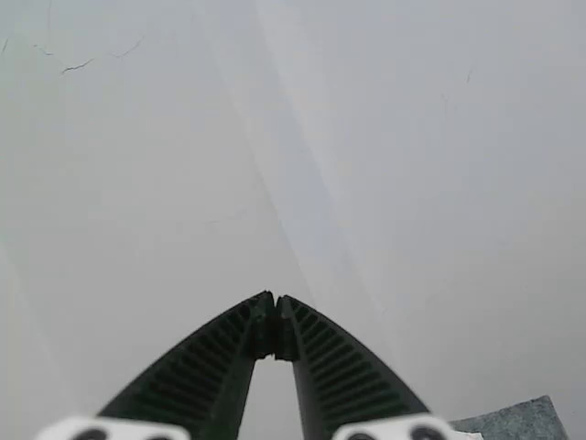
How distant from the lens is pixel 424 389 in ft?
1.490

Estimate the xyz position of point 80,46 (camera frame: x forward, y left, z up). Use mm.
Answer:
(459, 246, 193)

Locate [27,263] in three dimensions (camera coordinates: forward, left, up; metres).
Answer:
(0.511, 0.339, -0.053)

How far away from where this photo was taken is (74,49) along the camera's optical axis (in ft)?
1.512

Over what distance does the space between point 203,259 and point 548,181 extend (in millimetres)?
367

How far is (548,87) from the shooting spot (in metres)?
0.394

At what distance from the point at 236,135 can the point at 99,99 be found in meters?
0.163

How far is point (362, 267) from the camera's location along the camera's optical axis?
1.448ft

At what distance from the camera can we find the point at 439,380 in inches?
17.67

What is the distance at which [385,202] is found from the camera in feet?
1.407

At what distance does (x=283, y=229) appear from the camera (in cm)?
45.2

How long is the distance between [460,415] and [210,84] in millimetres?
449

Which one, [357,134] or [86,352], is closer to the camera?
[357,134]

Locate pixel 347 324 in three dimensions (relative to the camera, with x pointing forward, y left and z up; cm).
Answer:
(45.4, -5.0, -11.4)

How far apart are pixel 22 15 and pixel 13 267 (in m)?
0.299

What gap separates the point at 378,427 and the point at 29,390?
58.5 centimetres

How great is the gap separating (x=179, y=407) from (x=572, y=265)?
1.433ft

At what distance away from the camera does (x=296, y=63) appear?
425mm

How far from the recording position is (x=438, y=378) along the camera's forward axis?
0.449 metres
